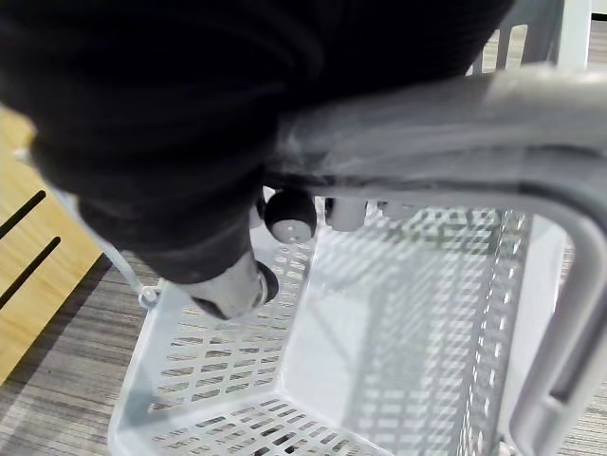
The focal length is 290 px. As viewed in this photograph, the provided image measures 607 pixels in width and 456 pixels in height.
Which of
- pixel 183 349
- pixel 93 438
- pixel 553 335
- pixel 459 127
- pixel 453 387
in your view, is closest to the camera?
pixel 459 127

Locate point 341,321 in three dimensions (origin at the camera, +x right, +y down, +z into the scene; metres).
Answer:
(0.060, 0.107, 0.371)

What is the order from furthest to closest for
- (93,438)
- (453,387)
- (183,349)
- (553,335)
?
(93,438) > (453,387) > (183,349) > (553,335)

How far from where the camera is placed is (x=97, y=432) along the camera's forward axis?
561mm

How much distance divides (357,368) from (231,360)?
155mm

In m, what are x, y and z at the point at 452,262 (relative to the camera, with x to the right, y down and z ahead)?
(0.194, 0.029, 0.354)

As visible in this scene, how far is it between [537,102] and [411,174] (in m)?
0.025

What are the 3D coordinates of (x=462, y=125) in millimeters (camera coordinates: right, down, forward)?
(32, -22, 56)

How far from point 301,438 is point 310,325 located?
12.5 centimetres

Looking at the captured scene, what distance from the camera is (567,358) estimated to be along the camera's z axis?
0.262 ft

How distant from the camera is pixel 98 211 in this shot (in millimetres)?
65

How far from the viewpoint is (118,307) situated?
69.4 cm

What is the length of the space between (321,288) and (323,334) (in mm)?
60

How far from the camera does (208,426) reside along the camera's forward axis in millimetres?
256

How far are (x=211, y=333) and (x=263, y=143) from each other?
0.788ft

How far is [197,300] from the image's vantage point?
0.098 metres

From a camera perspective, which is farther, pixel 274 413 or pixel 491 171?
pixel 274 413

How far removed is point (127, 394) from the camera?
20.7cm

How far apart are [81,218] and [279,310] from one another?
0.302 m

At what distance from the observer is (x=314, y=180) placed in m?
0.079

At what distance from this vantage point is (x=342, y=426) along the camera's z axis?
335mm

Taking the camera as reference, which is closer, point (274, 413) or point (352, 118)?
point (352, 118)

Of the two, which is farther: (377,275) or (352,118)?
(377,275)
